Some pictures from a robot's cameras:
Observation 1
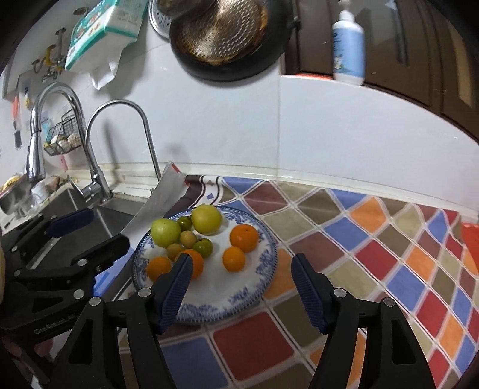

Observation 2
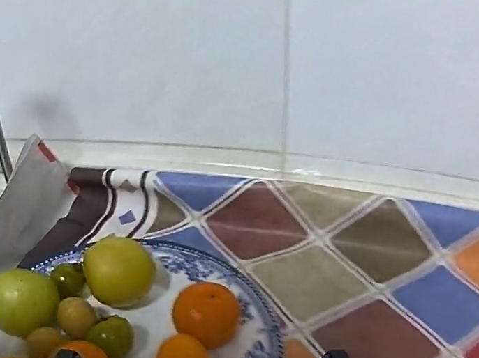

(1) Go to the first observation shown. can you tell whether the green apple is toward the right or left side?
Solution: left
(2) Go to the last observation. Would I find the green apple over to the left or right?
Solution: left
